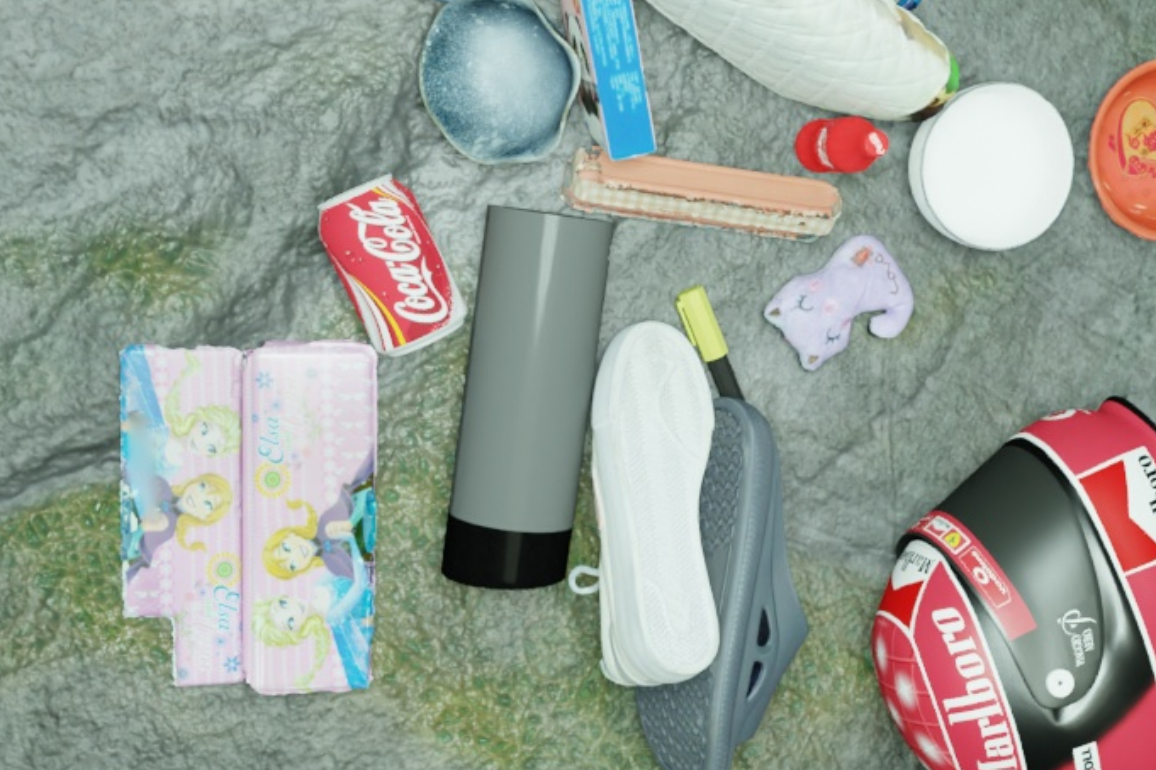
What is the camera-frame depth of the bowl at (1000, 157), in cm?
107.8
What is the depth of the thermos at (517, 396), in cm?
101.0
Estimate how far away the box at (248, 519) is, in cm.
100.0
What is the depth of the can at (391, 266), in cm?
98.6
